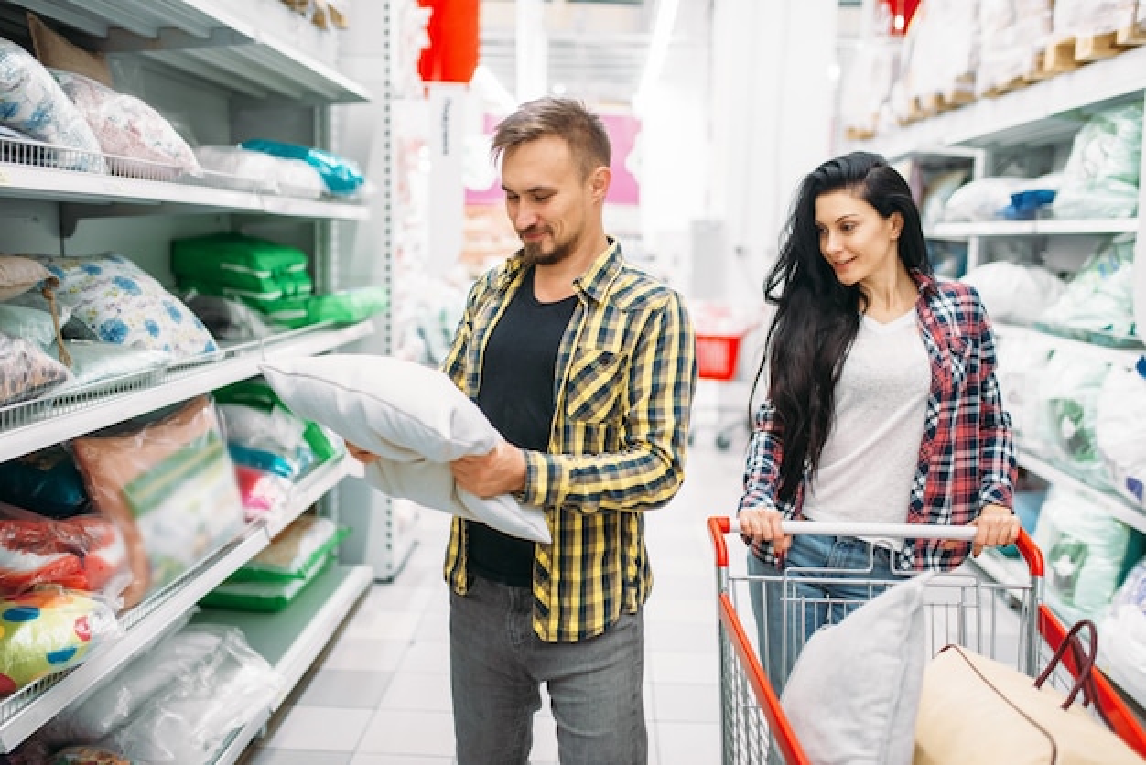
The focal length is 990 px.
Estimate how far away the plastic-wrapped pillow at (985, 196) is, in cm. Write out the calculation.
Edge pixels: (942, 220), (1029, 180)
True size ≈ 41.4 cm
Apparent size = √((1029 - 942)² + (220 - 180)²) = 96 px
Depth = focal length · true size / apparent size = 990 · 41.4 / 96 = 426.9 cm
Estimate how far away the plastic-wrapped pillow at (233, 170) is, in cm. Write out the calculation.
Edge pixels: (194, 153), (277, 177)
True size ≈ 25.3 cm
Apparent size = √((277 - 194)² + (177 - 153)²) = 86 px
Depth = focal length · true size / apparent size = 990 · 25.3 / 86 = 291.2 cm
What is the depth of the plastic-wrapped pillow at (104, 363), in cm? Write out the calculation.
Edge pixels: (65, 381), (168, 359)
True size ≈ 23.1 cm
Apparent size = √((168 - 65)² + (381 - 359)²) = 105 px
Depth = focal length · true size / apparent size = 990 · 23.1 / 105 = 217.8 cm
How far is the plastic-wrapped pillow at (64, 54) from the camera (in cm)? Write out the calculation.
Edge pixels: (30, 33), (112, 83)
True size ≈ 23.2 cm
Apparent size = √((112 - 30)² + (83 - 33)²) = 96 px
Depth = focal length · true size / apparent size = 990 · 23.2 / 96 = 239.2 cm
